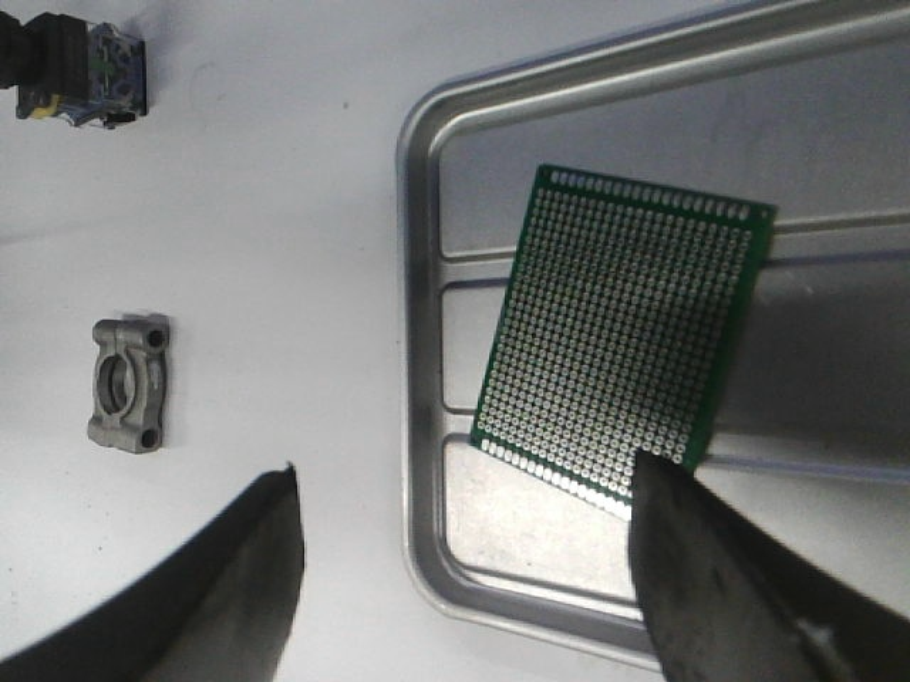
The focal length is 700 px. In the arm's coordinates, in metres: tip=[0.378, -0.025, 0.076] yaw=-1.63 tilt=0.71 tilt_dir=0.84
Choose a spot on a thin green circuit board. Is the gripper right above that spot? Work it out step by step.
Thin green circuit board: at (633, 280)
Going straight down, the gripper lands at: (623, 463)
Offset right in the image ~ 0.004 m
Offset up in the image ~ 0.044 m
Image right, in the arm's axes = (cos(yaw), sin(yaw)) = (cos(-1.63), sin(-1.63)) = (-0.059, -0.998)
Image up, in the arm's axes = (-sin(yaw), cos(yaw)) = (0.998, -0.059)
Move = offset right * image right + offset up * image up = 0.004 * (-0.059, -0.998) + 0.044 * (0.998, -0.059) = (0.044, -0.007) m
Goal = tip + move = (0.378, -0.025) + (0.044, -0.007) = (0.422, -0.032) m
Distance to move = sqrt(0.044**2 + (-0.007)**2) = 0.045 m
Lined up (within 0.02 m)? 0.045 >= 0.02, so no
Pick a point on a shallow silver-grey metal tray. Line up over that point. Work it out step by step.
Shallow silver-grey metal tray: at (769, 103)
Going straight down, the gripper lands at: (623, 463)
Offset right in the image ~ 0.036 m
Offset up in the image ~ 0.081 m
Image right, in the arm's axes = (cos(yaw), sin(yaw)) = (cos(-1.63), sin(-1.63)) = (-0.059, -0.998)
Image up, in the arm's axes = (-sin(yaw), cos(yaw)) = (0.998, -0.059)
Move = offset right * image right + offset up * image up = 0.036 * (-0.059, -0.998) + 0.081 * (0.998, -0.059) = (0.079, -0.041) m
Goal = tip + move = (0.378, -0.025) + (0.079, -0.041) = (0.457, -0.066) m
Distance to move = sqrt(0.079**2 + (-0.041)**2) = 0.089 m
Lined up already (within 0.02 m)? 0.089 >= 0.02, so no
